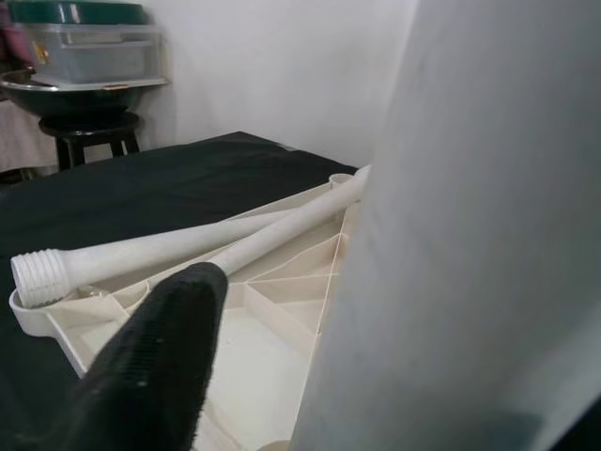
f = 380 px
<question>Which is closer: the bowl located at <85, 89>, the point at <247, 224>?</question>
<answer>The point at <247, 224></answer>
<question>Of the two, the point at <81, 55> and the point at <518, 35>, which is closest to the camera?</question>
<answer>The point at <518, 35></answer>
<question>camera distance: the point at <350, 80> less than the point at <572, 269>? Reply YES or NO.</question>
<answer>NO</answer>
<question>Quick check: how far is the bowl located at <85, 89> from the point at <247, 224> (m)?</question>
<answer>0.731 meters</answer>
